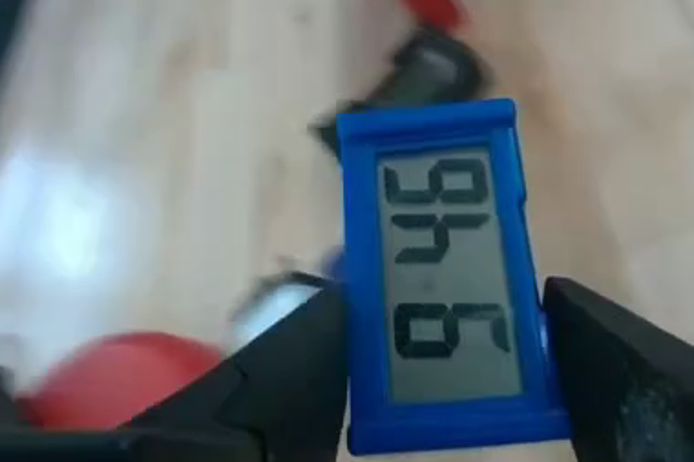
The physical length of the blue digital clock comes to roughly 2.3 inches.
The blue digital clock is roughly 1.2 inches across.
